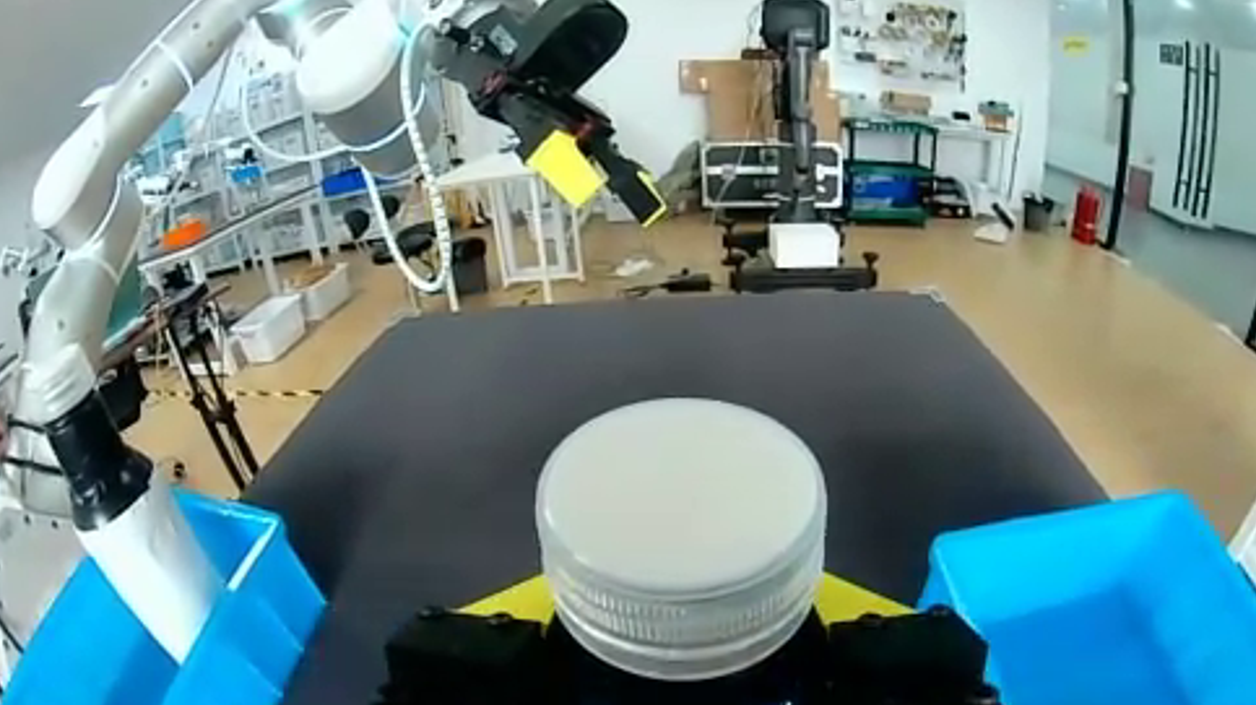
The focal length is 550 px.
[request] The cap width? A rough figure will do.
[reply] 39 mm.
